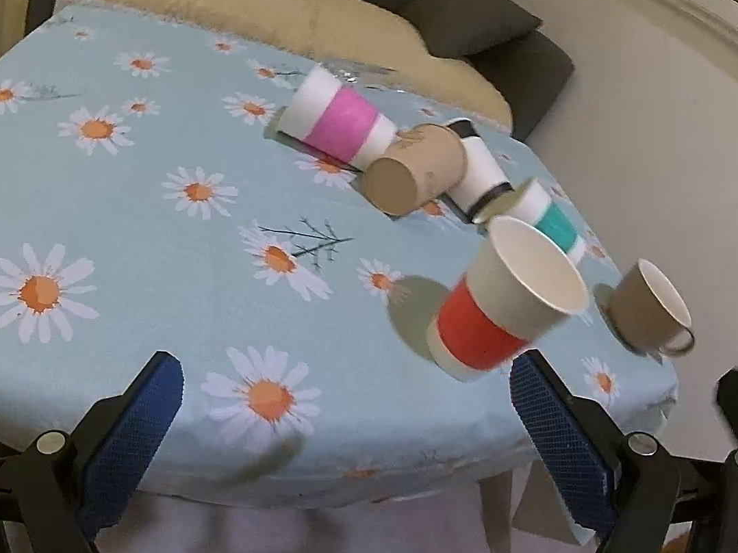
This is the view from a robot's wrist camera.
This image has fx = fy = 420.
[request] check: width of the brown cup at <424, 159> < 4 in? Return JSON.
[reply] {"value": true}
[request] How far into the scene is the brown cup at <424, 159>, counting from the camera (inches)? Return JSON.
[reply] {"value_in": 13.5}
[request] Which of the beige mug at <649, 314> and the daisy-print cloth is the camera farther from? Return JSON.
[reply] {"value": "beige mug"}
